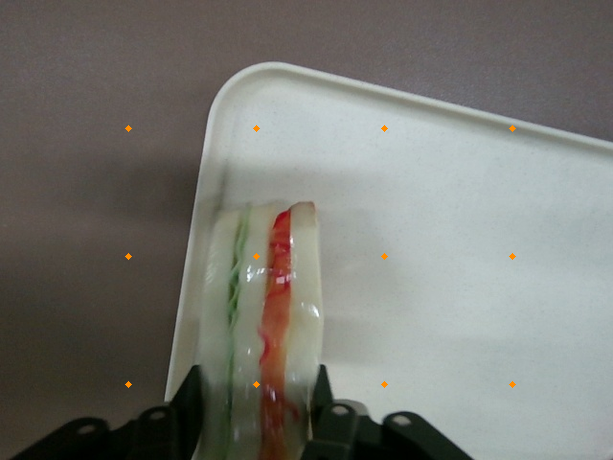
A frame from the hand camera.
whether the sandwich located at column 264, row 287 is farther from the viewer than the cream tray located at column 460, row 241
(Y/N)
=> N
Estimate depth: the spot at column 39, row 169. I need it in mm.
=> The spot at column 39, row 169 sits about 212mm away.
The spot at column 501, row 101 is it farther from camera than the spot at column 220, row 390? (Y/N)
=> Y
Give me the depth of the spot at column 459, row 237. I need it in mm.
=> It's about 204mm away.
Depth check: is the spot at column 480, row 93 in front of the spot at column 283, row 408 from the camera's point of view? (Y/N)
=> N
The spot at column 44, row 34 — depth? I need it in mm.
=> Roughly 196mm.
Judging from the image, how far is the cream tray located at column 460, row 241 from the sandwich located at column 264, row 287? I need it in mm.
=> It's about 121mm.
